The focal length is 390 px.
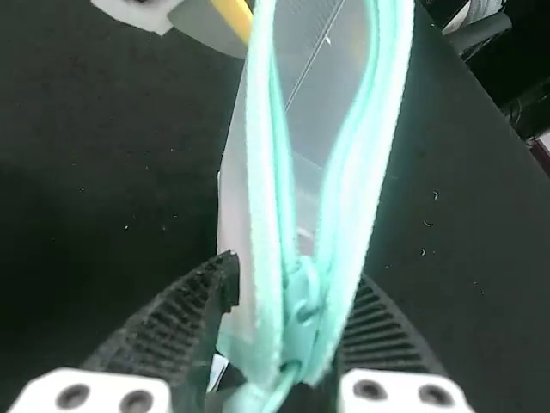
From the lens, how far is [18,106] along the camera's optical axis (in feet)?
0.864

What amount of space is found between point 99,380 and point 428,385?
0.212ft

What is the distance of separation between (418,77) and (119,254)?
339mm

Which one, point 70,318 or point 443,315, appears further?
point 443,315

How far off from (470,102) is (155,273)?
14.59 inches

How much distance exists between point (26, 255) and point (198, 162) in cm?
12.6

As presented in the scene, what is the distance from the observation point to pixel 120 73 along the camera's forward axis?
0.295 meters

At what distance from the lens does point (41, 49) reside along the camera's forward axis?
0.280 m

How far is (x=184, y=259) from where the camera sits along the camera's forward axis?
268 millimetres

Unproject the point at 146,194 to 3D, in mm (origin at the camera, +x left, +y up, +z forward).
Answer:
(86, 5, 274)

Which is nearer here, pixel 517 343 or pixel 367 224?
pixel 367 224

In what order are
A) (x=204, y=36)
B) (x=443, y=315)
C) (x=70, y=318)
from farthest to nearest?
(x=443, y=315) > (x=70, y=318) > (x=204, y=36)

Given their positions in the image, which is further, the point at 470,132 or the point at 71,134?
the point at 470,132

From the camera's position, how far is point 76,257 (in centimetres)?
24.7

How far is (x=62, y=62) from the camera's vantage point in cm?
28.2

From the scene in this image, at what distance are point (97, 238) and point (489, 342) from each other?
32.6cm

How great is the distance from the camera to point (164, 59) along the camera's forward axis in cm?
31.1

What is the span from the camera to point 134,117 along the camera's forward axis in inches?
11.32

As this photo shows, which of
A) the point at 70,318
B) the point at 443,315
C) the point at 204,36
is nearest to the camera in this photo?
the point at 204,36

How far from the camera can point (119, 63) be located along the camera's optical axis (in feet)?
0.975

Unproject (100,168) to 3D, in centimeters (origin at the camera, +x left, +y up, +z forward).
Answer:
(11.6, 2.3, 26.8)

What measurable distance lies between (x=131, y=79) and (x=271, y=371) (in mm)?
260

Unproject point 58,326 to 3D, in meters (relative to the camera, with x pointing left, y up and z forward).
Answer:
(0.125, -0.074, 0.232)
